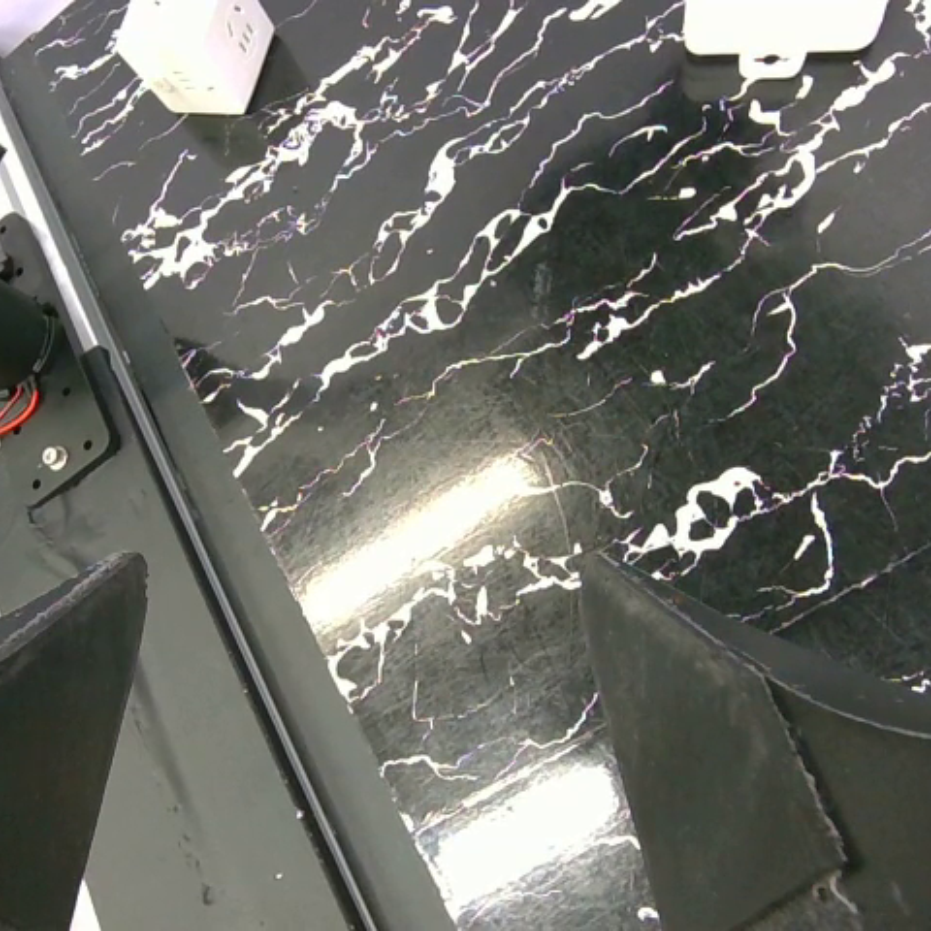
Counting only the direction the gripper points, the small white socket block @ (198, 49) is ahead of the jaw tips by 36 cm.
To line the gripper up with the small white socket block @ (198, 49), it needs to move 9 cm to the left.
